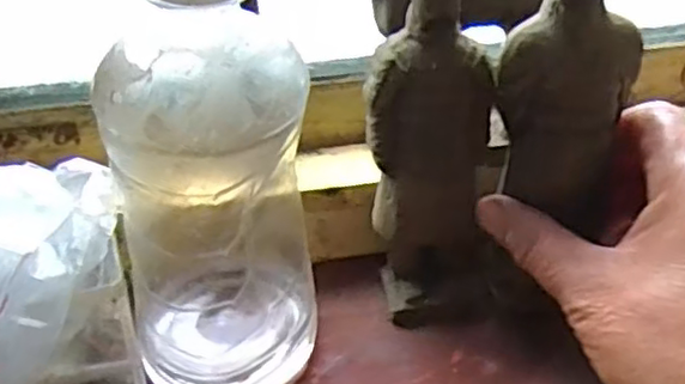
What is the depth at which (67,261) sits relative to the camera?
0.858ft

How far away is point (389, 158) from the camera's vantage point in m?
0.304

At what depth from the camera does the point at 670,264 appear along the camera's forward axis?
0.848 ft

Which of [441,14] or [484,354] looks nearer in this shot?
[441,14]

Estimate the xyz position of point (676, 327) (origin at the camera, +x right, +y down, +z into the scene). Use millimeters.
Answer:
(101, 41, 246)

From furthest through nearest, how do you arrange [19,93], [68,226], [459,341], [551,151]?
[19,93] → [459,341] → [551,151] → [68,226]

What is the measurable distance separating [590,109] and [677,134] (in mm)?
31

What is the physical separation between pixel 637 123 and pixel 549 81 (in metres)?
0.040

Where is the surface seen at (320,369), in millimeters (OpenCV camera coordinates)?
(-9, 70, 318)

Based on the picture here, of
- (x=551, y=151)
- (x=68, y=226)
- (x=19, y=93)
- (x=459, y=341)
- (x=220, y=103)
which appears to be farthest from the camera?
(x=19, y=93)

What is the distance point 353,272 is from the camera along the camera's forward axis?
0.359 m

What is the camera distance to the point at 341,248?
36.0 cm

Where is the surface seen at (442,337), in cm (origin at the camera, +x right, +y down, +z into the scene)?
(4.1, 5.9, 32.8)

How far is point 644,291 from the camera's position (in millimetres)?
259

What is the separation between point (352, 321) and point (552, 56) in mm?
138

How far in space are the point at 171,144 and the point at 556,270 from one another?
0.465ft

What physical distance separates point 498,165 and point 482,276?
5.3 cm

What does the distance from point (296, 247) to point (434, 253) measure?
5.8 cm

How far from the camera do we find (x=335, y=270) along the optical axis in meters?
0.361

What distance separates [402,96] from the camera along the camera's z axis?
29.0 centimetres

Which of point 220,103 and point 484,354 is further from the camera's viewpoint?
point 484,354

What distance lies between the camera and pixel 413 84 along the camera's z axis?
11.32 inches
